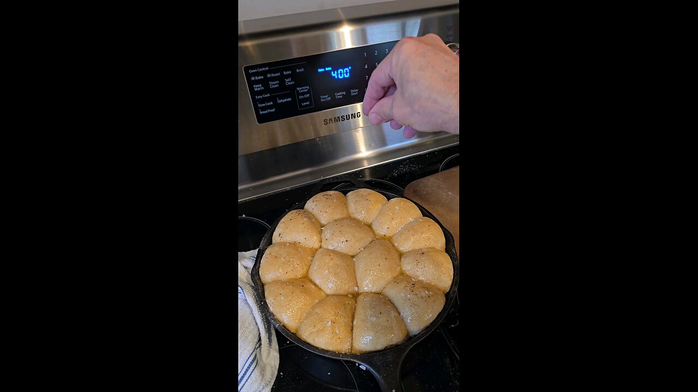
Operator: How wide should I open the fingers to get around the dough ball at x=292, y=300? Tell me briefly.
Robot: The span of the dough ball at x=292, y=300 from edge to edge is 7.7 centimetres.
